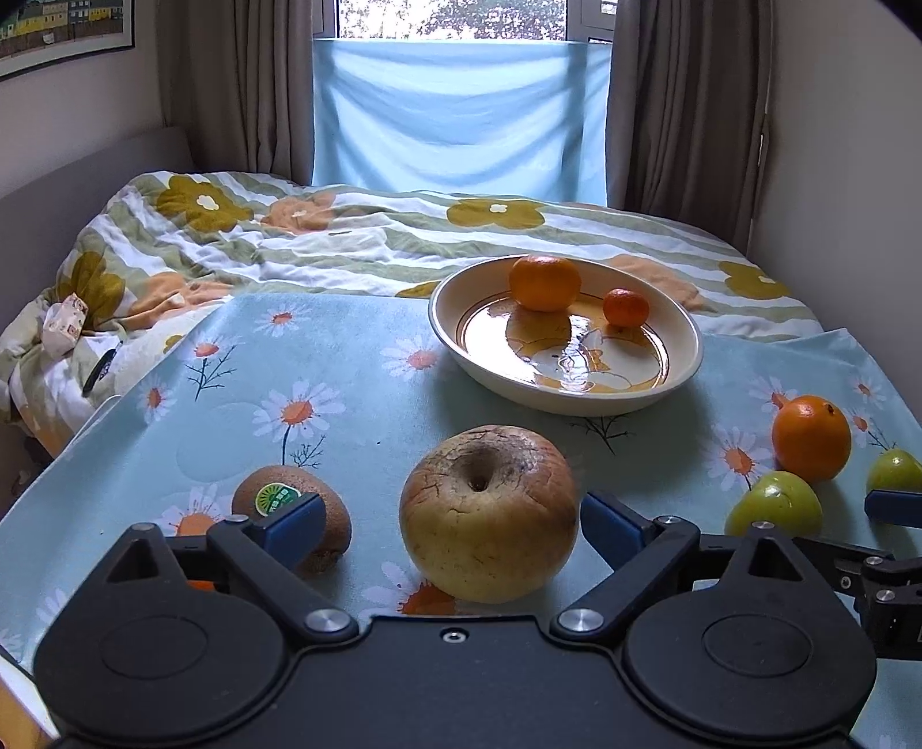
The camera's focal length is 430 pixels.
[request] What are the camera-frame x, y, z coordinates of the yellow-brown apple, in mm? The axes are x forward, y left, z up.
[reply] (139, -12, -37)
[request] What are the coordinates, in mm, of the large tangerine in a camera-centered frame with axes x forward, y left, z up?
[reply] (318, -70, 90)
